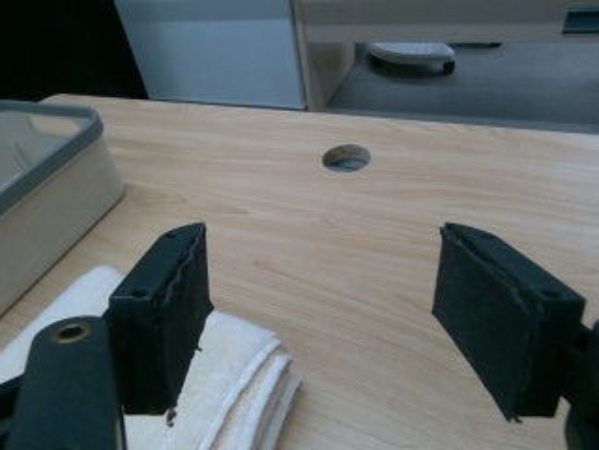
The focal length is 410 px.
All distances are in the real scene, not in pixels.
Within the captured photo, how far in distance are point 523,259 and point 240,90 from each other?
1624 millimetres

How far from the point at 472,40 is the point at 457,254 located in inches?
53.76

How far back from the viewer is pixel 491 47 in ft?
6.147

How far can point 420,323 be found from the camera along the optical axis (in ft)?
0.884

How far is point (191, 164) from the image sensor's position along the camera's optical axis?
1.481 ft

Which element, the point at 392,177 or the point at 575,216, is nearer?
the point at 575,216

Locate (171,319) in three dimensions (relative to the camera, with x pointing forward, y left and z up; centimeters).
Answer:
(7.3, 2.3, -1.7)

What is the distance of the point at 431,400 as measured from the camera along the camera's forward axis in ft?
0.763

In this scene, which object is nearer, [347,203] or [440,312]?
[440,312]

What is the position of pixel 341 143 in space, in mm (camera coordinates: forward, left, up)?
(439, -45, 87)

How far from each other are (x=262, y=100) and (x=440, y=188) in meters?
1.338

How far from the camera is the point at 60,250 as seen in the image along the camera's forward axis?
14.17 inches

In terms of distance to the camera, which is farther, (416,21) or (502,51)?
(502,51)

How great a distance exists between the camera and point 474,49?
1886 mm

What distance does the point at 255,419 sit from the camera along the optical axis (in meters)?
0.195

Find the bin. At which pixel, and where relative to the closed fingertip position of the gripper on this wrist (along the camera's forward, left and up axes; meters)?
(4,205), offset (0.186, 0.228, 0.021)

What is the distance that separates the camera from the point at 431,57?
1.717 m

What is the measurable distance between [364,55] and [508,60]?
0.642m
